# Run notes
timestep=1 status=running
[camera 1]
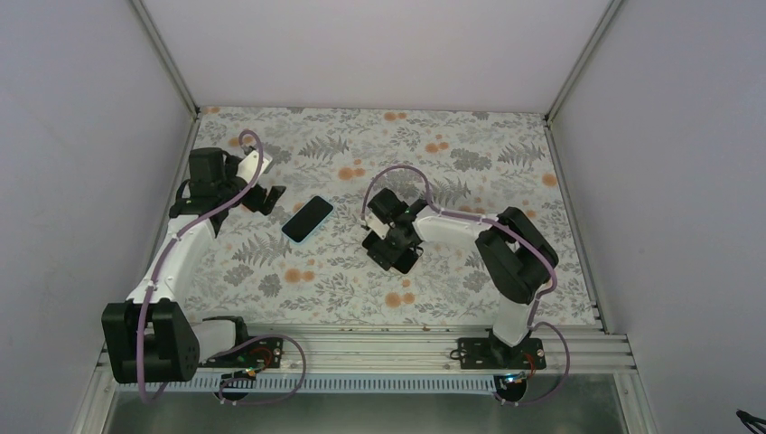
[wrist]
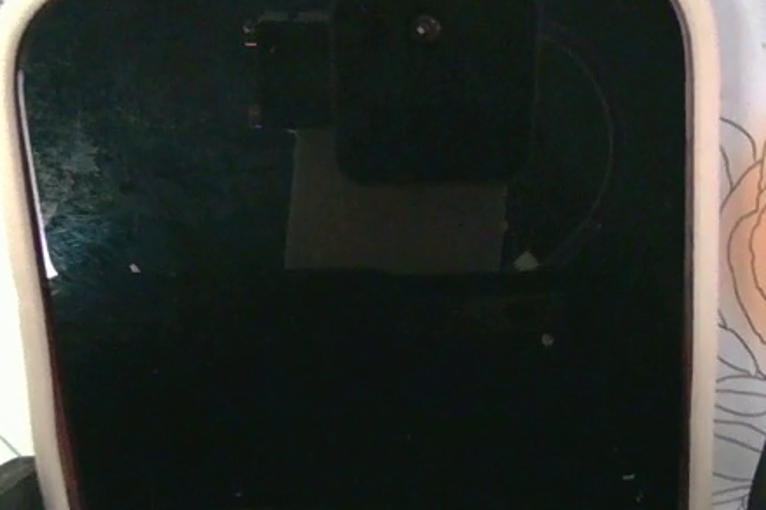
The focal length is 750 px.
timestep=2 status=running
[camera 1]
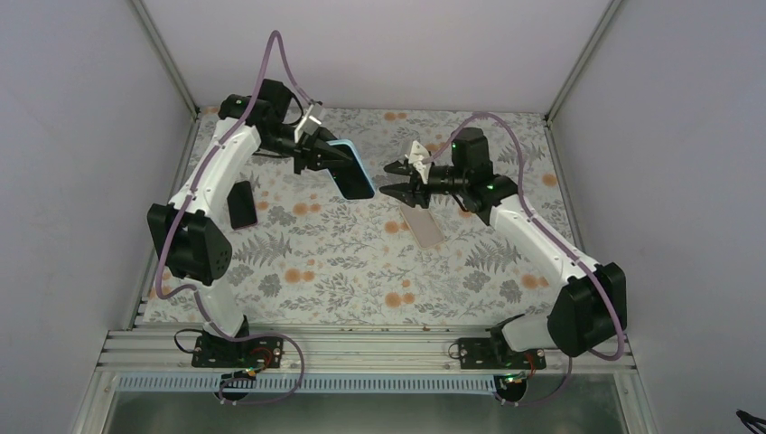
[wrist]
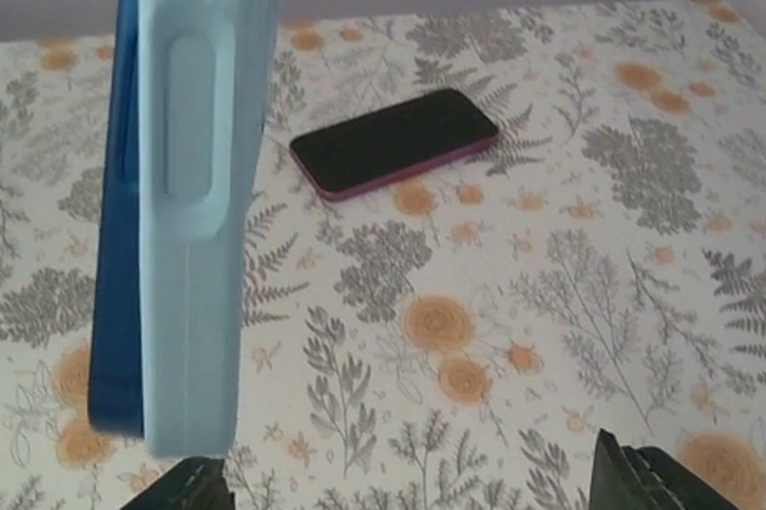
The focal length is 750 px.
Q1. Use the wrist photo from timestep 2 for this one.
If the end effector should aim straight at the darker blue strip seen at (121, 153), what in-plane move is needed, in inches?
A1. It needs 1.5in to the left and 1.6in up.

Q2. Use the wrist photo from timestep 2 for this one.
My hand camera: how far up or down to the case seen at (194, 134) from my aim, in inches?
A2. Nudge it 1.8in up.

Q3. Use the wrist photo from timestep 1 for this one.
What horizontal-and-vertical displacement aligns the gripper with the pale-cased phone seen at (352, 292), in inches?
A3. Move 0.4in to the left and 1.0in up to align with the pale-cased phone seen at (352, 292).

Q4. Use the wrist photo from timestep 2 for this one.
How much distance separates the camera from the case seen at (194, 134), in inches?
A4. 3.2in, roughly.

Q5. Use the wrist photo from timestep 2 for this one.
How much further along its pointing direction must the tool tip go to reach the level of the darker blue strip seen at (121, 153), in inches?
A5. 0.5in along the approach axis.

